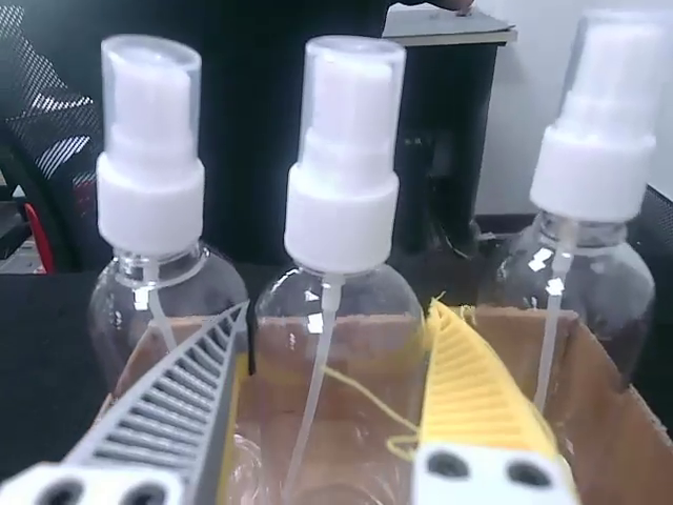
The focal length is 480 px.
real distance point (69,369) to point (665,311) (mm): 316
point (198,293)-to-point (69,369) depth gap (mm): 124
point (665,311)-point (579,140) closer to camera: point (579,140)
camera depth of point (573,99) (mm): 98
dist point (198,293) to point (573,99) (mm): 93
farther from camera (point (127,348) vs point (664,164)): point (664,164)
